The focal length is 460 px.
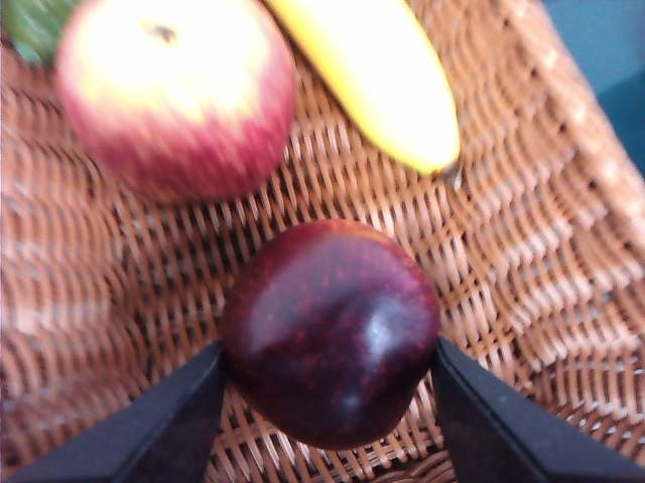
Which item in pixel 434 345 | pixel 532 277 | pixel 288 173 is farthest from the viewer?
pixel 288 173

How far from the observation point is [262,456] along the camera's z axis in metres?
0.159

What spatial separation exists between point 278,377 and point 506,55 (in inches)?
5.10

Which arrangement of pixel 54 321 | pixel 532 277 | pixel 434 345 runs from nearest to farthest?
pixel 434 345, pixel 54 321, pixel 532 277

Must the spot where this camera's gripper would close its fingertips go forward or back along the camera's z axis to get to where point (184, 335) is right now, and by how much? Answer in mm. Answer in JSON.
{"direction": "forward", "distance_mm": 44}

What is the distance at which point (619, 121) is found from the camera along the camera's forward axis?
0.210 metres

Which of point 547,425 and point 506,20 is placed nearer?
point 547,425

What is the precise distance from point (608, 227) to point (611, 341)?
36 millimetres

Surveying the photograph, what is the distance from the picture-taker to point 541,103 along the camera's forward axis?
5.84 inches

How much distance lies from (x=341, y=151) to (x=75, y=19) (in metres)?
0.102

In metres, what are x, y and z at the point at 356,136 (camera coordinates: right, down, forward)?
(0.011, -0.045, 0.192)

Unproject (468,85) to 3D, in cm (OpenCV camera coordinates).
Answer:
(5.2, -5.9, 17.2)

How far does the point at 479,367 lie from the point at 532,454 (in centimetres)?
3.1

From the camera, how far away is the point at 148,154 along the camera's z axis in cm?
12.7

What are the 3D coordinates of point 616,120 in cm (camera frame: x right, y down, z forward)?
(13.1, -5.6, 21.0)

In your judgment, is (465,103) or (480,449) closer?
(480,449)

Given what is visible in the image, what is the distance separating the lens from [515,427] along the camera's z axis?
7.9 cm

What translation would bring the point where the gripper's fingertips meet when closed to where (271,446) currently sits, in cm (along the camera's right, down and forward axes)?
(-2.1, 4.1, 3.6)

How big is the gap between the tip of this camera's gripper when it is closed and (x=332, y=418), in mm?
24

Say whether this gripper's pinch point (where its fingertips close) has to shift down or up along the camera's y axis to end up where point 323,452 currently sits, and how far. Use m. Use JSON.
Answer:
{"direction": "down", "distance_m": 0.043}

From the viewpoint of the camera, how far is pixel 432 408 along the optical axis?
16.8cm

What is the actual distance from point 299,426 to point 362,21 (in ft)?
0.434

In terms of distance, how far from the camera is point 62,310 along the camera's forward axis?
140mm

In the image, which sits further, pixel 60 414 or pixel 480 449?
pixel 60 414

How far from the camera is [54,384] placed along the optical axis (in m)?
0.128

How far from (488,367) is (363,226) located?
0.288 ft

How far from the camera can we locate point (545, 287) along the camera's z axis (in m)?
0.159
